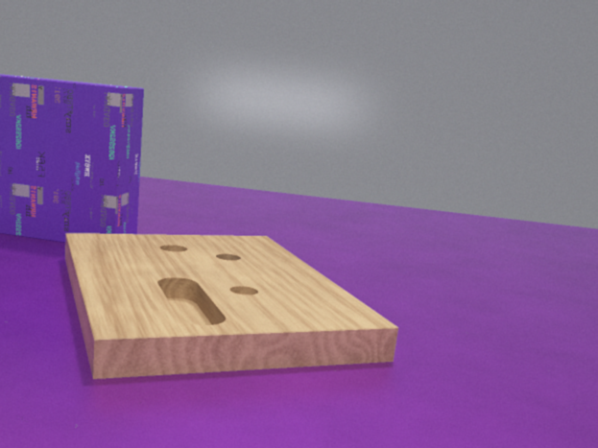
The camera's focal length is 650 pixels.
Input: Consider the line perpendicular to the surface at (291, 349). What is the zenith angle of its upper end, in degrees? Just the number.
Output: 90
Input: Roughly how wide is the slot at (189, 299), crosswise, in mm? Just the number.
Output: 26
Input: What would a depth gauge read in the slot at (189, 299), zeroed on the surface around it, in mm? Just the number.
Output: 14
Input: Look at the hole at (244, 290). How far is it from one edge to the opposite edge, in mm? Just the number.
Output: 18
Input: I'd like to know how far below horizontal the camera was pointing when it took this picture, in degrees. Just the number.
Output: 11
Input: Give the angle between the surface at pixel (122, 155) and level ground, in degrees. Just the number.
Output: 90
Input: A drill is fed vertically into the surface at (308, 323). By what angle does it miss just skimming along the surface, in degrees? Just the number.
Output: 90
